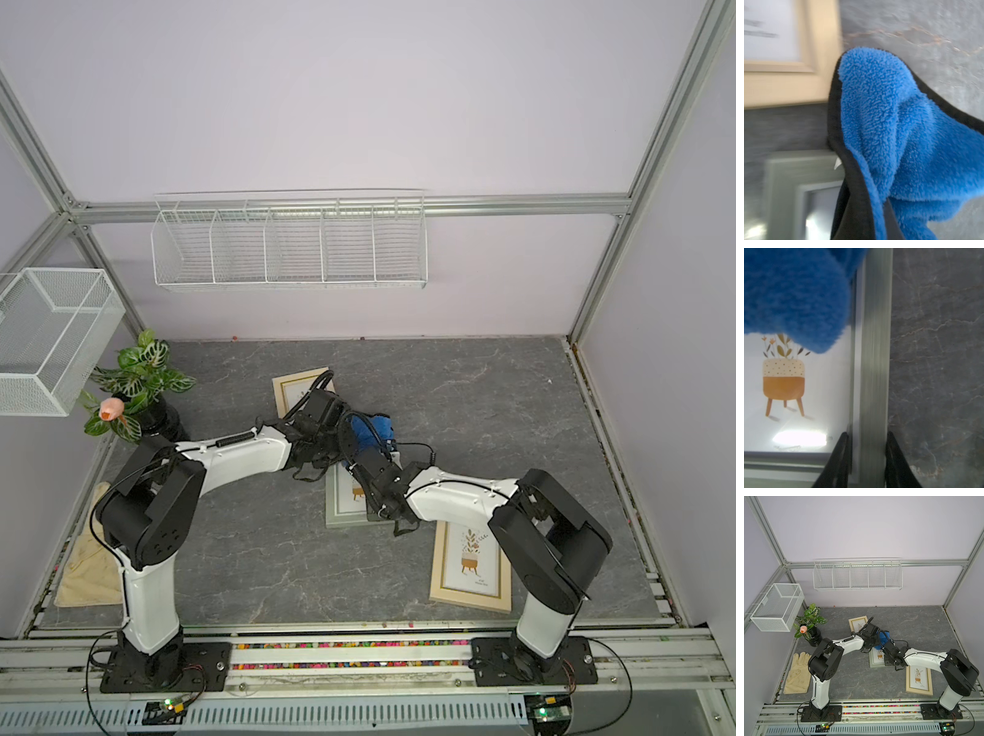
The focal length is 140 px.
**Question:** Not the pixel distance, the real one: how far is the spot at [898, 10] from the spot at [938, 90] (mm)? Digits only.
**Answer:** 97

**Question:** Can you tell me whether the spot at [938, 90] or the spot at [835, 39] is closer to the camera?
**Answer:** spot at [835, 39]

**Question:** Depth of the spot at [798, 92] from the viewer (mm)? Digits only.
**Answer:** 81

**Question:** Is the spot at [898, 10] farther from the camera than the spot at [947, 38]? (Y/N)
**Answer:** N

